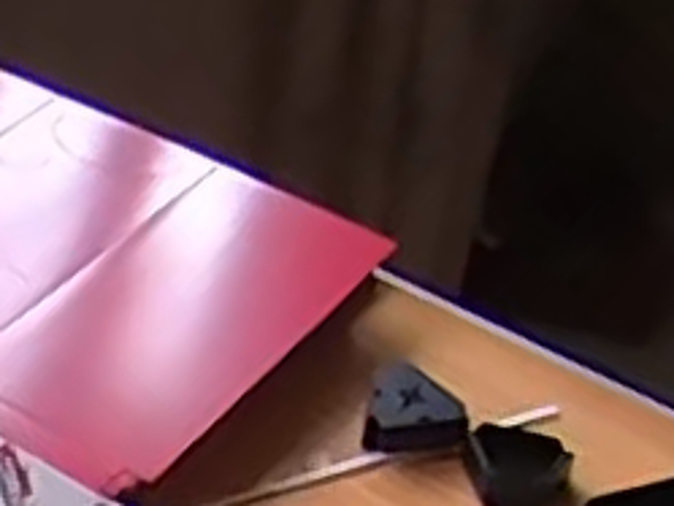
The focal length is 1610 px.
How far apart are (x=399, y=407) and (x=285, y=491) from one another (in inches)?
2.05

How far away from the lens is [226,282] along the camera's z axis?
0.697 m

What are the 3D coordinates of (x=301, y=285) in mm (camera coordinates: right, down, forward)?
(-15, 14, 688)

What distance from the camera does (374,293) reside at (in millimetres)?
680

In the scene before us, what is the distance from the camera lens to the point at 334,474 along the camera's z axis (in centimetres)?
58.6

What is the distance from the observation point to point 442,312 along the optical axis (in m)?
0.665

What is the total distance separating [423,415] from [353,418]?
0.026m

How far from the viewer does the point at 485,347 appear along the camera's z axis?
0.657 m

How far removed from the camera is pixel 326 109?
1.851 metres

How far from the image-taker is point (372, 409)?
1.940 feet

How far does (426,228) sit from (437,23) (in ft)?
1.150

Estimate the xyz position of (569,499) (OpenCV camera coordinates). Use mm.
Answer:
(83, 88, 583)

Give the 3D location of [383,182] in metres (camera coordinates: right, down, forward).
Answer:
(0.056, -0.086, 1.968)

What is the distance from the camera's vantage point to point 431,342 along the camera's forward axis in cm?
65.7

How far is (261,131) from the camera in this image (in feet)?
6.157

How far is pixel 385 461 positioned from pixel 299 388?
5.2cm
